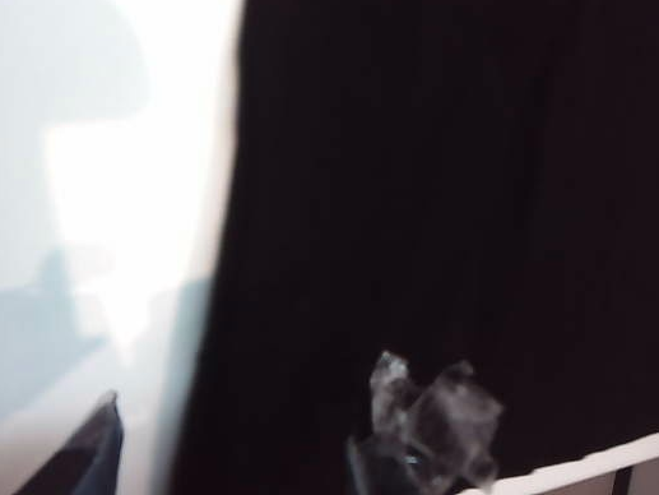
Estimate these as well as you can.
Would a 7 cm advance of the TCP along its approach vector fall short of the black cloth seen at 459,188?
yes
On which side, left or right, of the fingers is the black cloth seen at 459,188?
right
